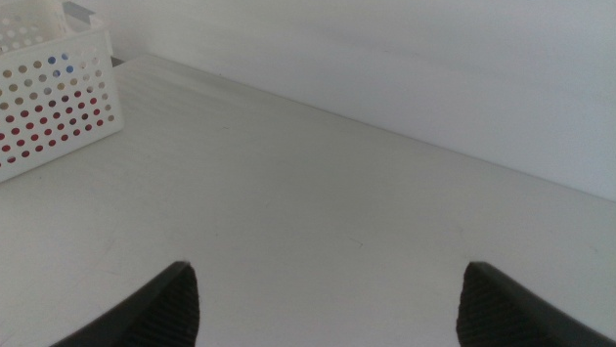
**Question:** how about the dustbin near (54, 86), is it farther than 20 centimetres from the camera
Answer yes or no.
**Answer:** Yes

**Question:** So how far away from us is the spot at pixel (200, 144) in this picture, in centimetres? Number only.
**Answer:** 59.0

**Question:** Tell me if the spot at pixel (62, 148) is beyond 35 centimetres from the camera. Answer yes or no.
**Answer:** Yes

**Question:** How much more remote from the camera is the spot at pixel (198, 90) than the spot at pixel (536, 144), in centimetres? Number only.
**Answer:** 19.2

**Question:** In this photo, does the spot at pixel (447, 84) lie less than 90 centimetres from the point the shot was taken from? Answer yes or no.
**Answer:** Yes

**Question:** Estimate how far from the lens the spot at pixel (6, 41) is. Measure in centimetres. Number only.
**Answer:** 60.0

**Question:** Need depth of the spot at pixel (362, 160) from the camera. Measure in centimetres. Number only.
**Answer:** 56.4

